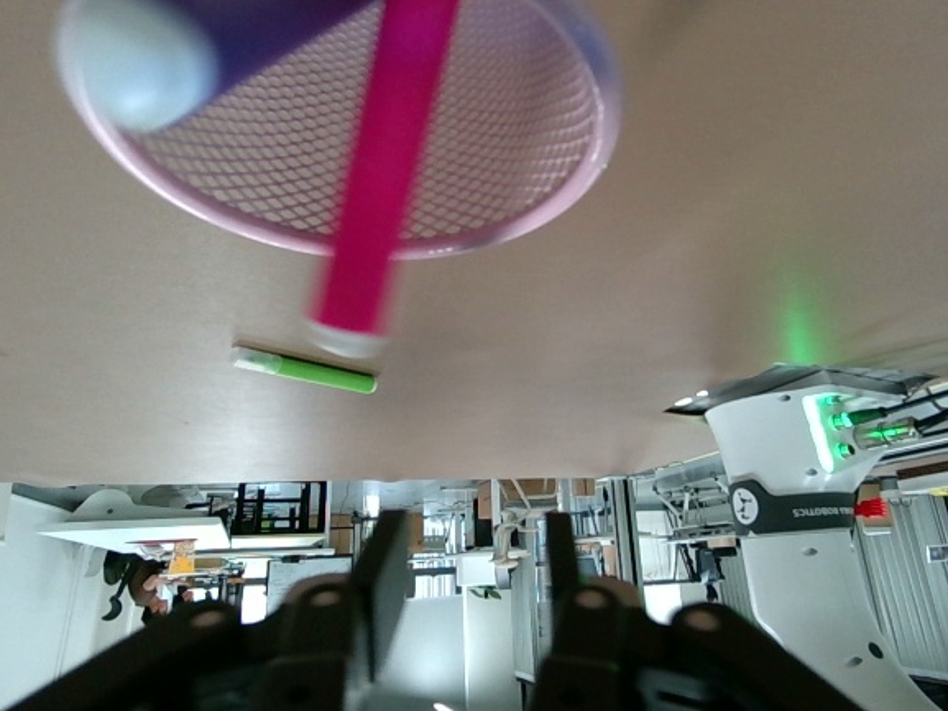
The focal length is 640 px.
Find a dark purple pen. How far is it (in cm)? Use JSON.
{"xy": [239, 15], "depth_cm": 9.8}
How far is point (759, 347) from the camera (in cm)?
54.8
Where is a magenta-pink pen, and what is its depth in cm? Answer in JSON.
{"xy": [383, 151], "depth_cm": 13.1}
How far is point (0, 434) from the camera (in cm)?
69.4
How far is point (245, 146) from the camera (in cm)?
13.6
